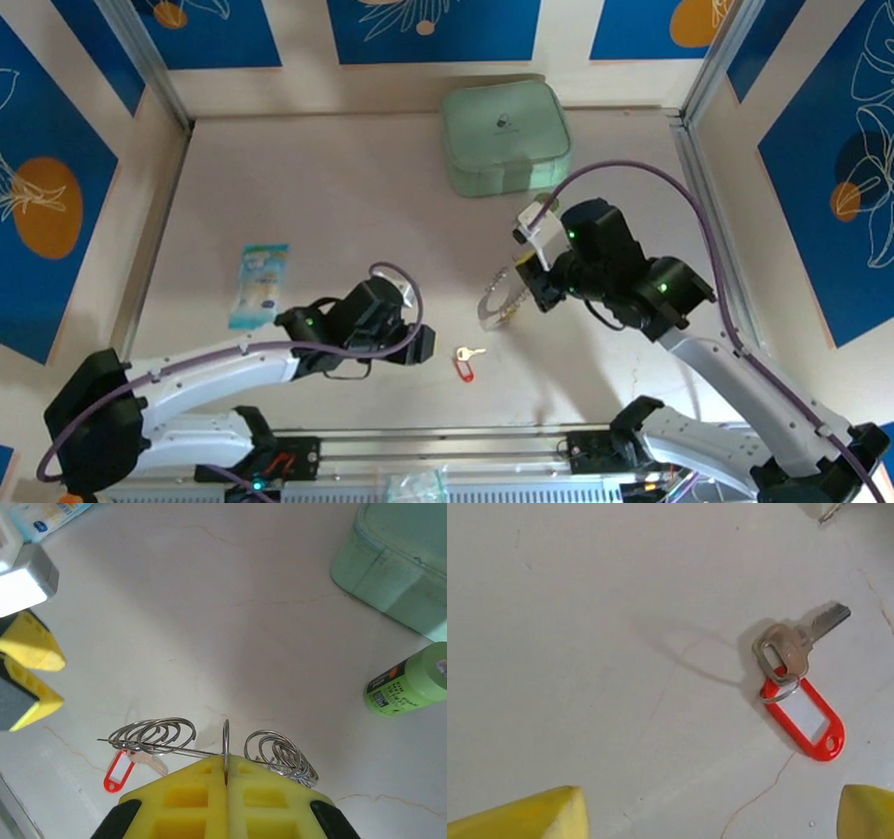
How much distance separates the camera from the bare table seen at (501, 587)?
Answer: 0.157 meters
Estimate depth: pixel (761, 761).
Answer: 0.192 meters
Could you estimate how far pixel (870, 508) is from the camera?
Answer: 0.211 meters
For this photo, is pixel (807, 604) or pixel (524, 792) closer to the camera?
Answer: pixel (524, 792)
